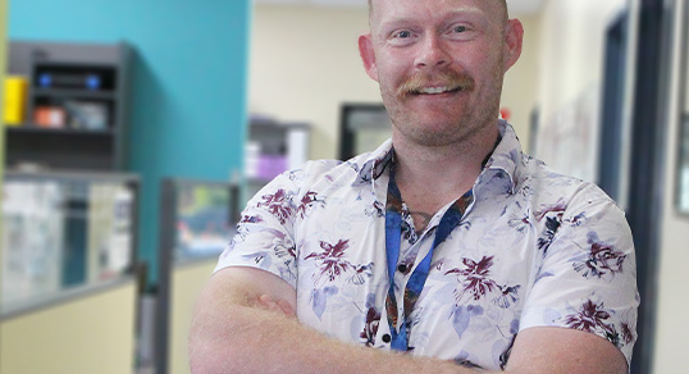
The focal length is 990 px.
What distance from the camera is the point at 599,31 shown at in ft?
14.6

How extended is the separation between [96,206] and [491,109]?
7.32ft

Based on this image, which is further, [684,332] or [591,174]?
[591,174]

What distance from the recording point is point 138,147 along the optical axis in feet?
20.9

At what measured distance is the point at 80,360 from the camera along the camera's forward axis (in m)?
3.00

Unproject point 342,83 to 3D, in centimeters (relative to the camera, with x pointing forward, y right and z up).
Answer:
(1002, -2, 104)

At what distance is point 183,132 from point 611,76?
3012 mm

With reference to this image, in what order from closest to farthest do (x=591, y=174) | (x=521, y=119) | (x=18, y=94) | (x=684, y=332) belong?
(x=684, y=332), (x=591, y=174), (x=18, y=94), (x=521, y=119)

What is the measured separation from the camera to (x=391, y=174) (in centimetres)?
133

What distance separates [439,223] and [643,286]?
7.99ft

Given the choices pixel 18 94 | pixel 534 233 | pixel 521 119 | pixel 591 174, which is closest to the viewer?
pixel 534 233

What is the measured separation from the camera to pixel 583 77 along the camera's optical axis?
5007 mm

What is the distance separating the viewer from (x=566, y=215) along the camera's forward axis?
48.0 inches

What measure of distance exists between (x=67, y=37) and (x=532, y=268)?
560 cm

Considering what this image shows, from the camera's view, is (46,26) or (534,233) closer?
(534,233)

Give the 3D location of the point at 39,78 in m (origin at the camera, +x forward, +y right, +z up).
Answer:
(6.26, -1.92, 0.68)

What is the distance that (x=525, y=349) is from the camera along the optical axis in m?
1.12

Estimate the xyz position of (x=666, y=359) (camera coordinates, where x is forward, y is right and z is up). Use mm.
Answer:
(2605, 849, -454)

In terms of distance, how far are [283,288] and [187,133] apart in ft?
17.0

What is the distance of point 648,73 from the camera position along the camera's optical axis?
11.4 feet

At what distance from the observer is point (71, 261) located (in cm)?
306

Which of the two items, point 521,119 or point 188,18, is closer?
point 188,18

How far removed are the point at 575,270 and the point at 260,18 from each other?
9.28 meters
